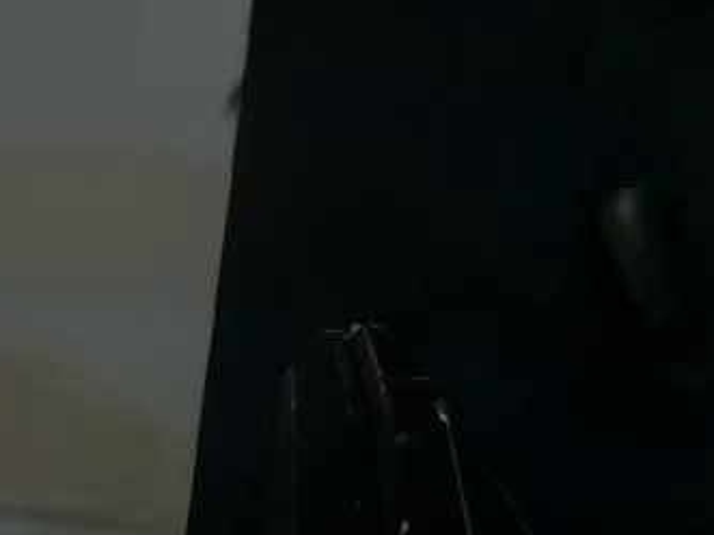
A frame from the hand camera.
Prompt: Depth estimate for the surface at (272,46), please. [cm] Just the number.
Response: 69.6

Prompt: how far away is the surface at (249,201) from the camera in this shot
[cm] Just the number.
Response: 69.0

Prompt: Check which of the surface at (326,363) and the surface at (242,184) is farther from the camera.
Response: surface at (242,184)

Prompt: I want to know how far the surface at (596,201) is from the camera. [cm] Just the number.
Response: 77.7

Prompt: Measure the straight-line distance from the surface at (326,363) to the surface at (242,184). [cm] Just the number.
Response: 60.5

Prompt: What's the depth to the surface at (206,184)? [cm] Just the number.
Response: 67.9

